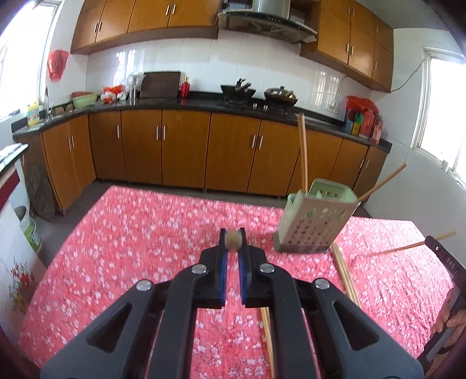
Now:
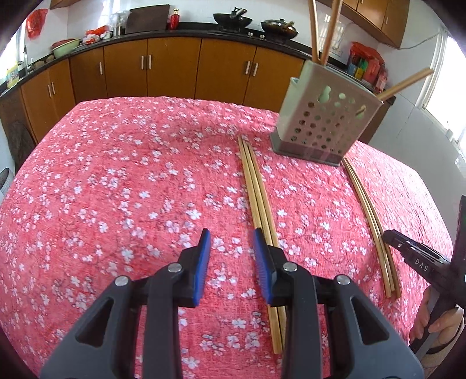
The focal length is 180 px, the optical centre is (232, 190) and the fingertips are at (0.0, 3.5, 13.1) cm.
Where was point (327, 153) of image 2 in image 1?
[316, 246]
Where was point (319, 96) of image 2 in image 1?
[307, 214]
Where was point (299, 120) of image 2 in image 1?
[294, 230]
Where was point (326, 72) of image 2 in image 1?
[311, 199]
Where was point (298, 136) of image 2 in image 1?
[293, 240]
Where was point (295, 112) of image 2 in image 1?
[291, 226]
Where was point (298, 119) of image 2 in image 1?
[293, 230]
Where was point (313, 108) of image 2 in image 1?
[303, 222]
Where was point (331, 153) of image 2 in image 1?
[319, 245]
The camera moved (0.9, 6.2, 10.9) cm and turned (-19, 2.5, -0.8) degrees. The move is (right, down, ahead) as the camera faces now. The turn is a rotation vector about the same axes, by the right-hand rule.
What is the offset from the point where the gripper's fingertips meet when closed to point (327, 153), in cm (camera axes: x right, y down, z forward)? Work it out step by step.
Match in image 1: (316, 246)
Lens distortion: too large to triangulate
Estimated depth ~ 25.2 cm
Right of the camera ~ 15.1 cm
Down from the camera ~ -5.9 cm
Offset = (right, down, depth) - fingertips = (15.1, -5.9, 25.2) - (0.0, 3.5, 13.1) = (15.1, -9.4, 12.1) cm
Would the fingertips close on that exact spot? no
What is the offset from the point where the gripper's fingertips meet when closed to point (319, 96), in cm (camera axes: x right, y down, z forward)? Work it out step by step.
Match in image 1: (307, 214)
Lens distortion: too large to triangulate
Estimated depth ~ 17.8 cm
Right of the camera ~ 10.7 cm
Down from the camera ~ -11.4 cm
Offset = (right, down, depth) - fingertips = (10.7, -11.4, 17.8) - (0.0, 3.5, 13.1) = (10.7, -14.9, 4.7) cm
Would the fingertips close on that exact spot? no
